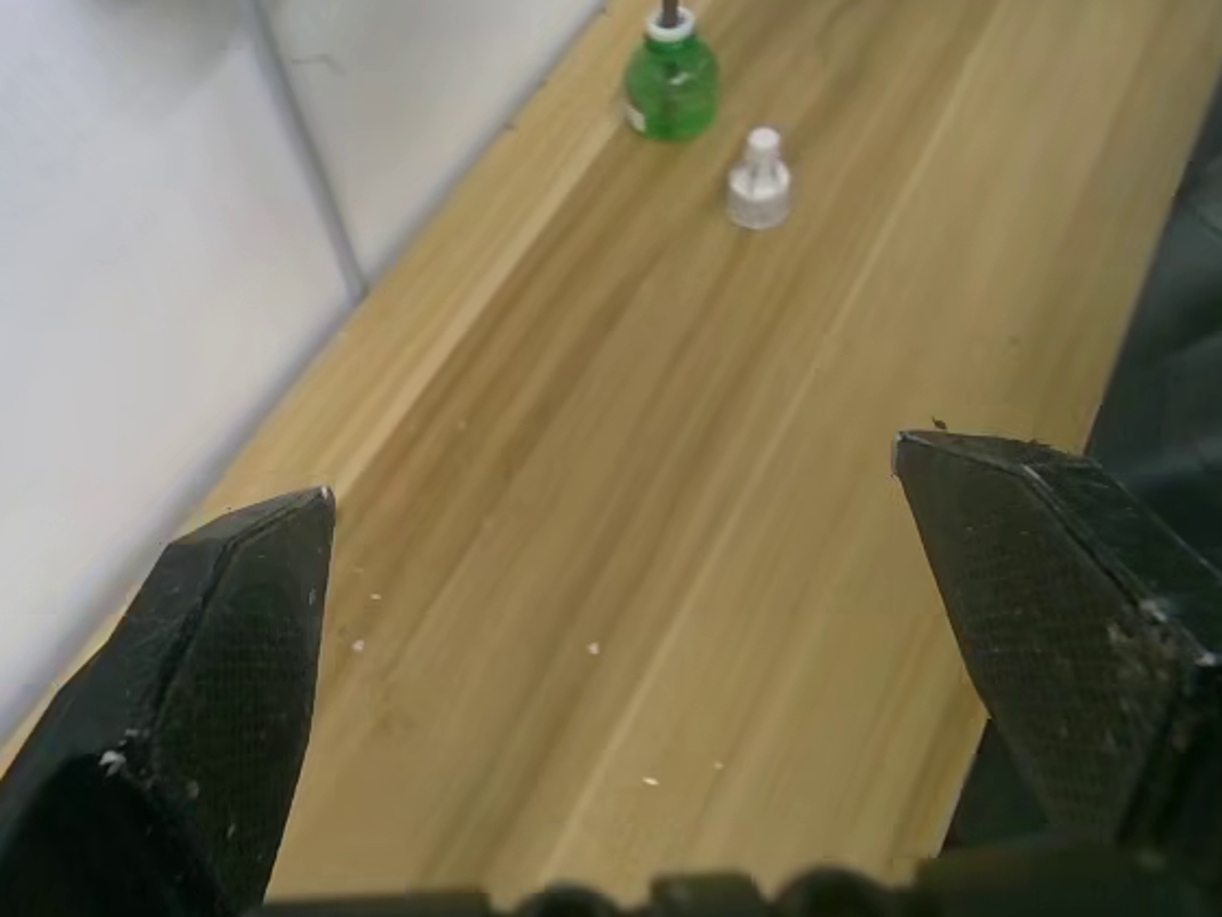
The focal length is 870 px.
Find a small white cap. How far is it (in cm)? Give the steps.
Pixel: (759, 179)
Opposite edges: (728, 178), (789, 178)
Span in the image = 789 − 728 = 61 px
Real span ≈ 2.4 cm
Depth = focal length × real span / span in the image = 870 × 2.4 / 61 = 34.2 cm
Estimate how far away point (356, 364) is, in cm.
34.8
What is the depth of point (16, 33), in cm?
22.0
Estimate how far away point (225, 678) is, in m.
0.071
